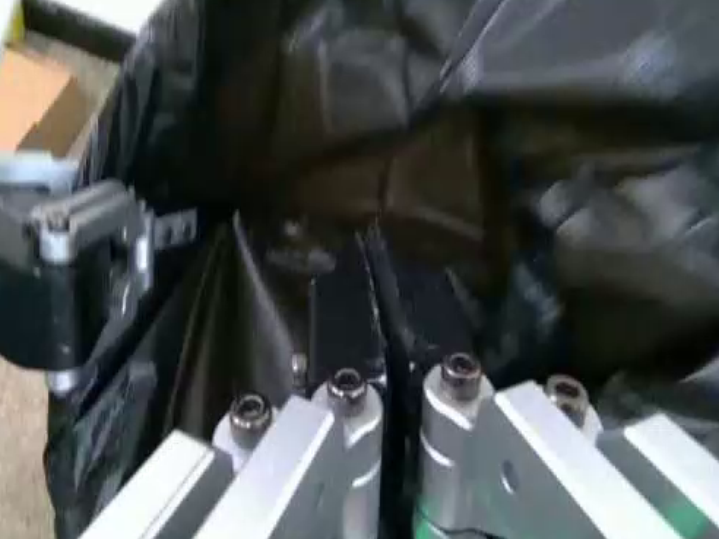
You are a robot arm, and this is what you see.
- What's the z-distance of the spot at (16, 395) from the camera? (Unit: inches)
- 19.2 in
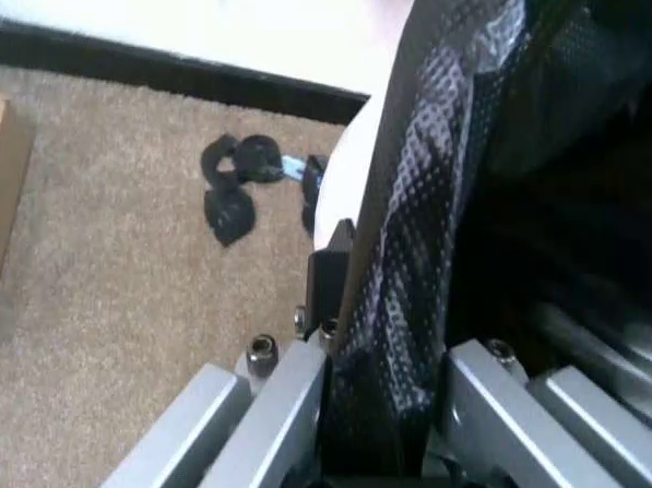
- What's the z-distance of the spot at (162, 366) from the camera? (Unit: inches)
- 15.2 in
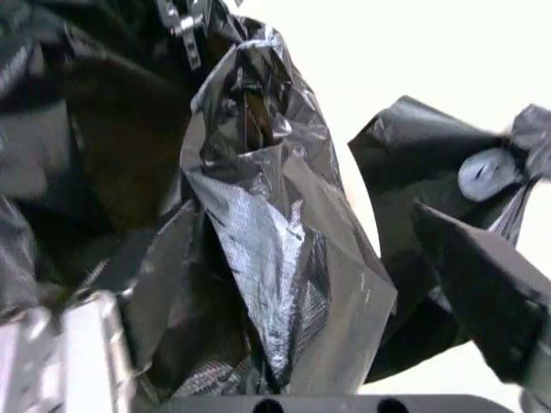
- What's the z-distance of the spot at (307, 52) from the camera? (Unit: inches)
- 24.0 in
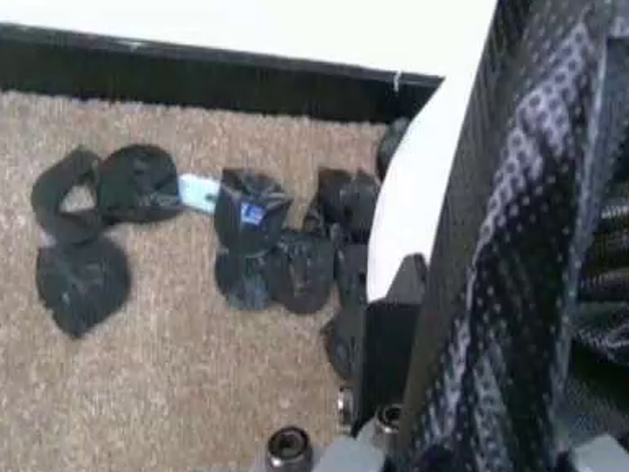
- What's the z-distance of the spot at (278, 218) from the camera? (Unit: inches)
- 19.0 in
